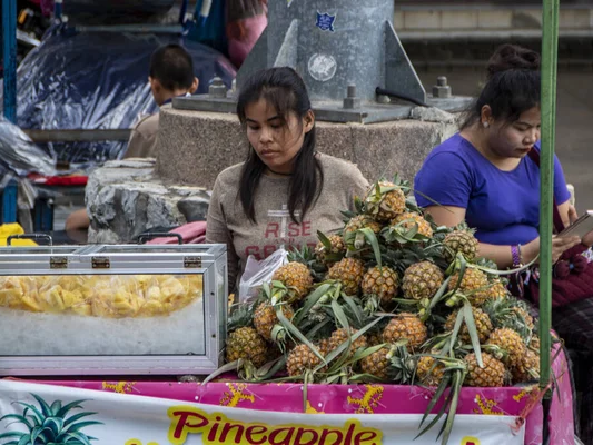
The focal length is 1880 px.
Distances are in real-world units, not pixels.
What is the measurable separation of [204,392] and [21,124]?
27.0 feet

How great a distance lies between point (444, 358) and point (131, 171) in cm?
549

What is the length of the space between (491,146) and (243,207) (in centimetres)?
99

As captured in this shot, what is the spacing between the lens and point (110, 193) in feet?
30.7

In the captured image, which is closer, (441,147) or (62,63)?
(441,147)

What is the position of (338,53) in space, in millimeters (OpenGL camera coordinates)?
(203, 809, -9009)

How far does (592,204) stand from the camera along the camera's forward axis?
15770mm

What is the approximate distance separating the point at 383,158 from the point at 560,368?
10.9ft

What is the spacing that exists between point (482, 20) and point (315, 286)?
2283 cm

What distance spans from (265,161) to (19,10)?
1074 centimetres

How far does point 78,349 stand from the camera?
5063 millimetres

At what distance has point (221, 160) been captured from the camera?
29.7 ft

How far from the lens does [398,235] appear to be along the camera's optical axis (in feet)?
16.7

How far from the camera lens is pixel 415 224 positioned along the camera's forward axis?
16.9ft

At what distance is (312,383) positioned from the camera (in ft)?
16.0

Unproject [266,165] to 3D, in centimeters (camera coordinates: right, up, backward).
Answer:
(-10, 19, -633)

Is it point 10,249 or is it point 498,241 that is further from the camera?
point 498,241

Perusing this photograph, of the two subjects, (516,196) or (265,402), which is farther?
(516,196)

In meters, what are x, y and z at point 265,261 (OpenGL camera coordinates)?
(-0.10, -0.13, -5.96)

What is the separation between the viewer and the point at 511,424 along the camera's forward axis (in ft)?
15.8

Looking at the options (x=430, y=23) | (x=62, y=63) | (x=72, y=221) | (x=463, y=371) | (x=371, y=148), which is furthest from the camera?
(x=430, y=23)

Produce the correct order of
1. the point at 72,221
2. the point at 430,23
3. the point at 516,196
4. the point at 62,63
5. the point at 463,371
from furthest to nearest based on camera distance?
the point at 430,23, the point at 62,63, the point at 72,221, the point at 516,196, the point at 463,371

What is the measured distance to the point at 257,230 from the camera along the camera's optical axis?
6240mm
